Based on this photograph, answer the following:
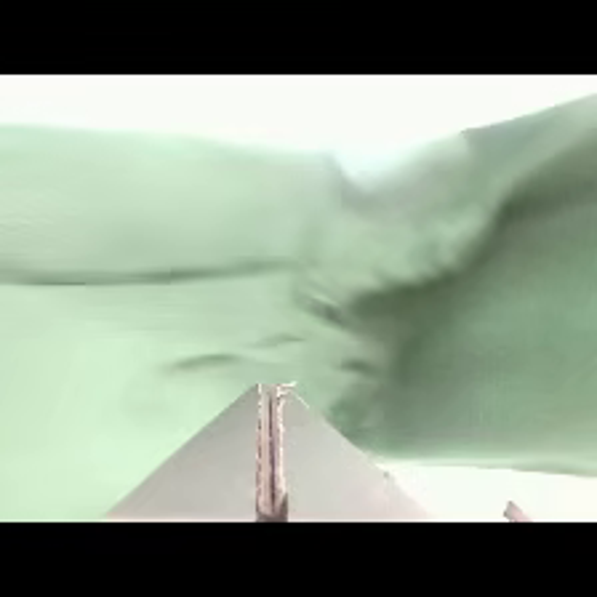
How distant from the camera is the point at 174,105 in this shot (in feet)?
0.875
